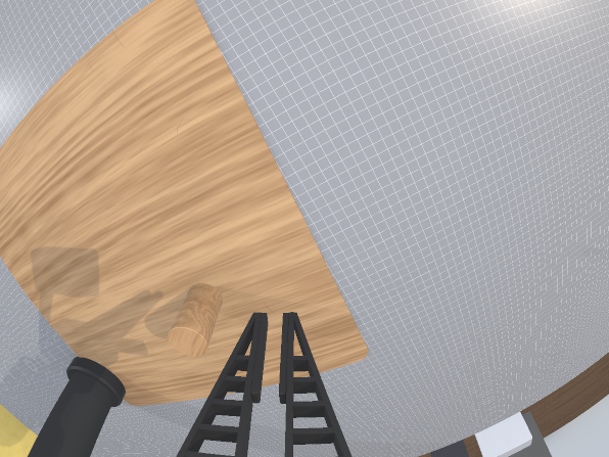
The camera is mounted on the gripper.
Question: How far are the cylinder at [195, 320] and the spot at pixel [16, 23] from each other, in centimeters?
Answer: 31.5

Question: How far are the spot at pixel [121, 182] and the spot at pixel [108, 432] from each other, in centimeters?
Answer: 52.8

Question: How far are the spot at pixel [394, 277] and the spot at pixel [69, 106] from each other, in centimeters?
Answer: 30.9

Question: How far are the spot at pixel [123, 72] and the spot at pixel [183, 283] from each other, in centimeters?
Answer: 18.2

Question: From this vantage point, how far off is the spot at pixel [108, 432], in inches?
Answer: 16.8

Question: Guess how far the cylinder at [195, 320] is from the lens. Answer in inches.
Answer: 8.6

